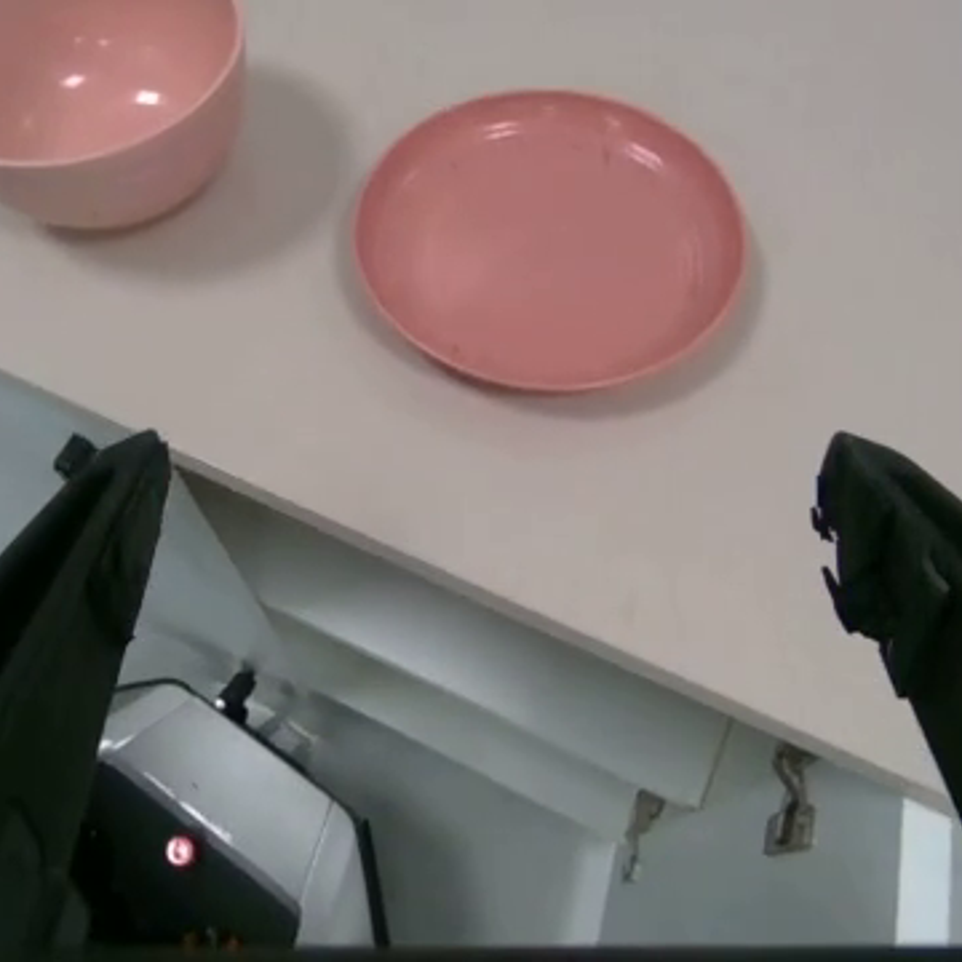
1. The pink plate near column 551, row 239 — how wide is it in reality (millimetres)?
164 millimetres
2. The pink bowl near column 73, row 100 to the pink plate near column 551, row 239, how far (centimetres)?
23.9 centimetres
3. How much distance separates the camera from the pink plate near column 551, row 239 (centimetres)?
39.2 centimetres
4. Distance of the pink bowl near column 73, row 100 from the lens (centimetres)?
41.9 centimetres
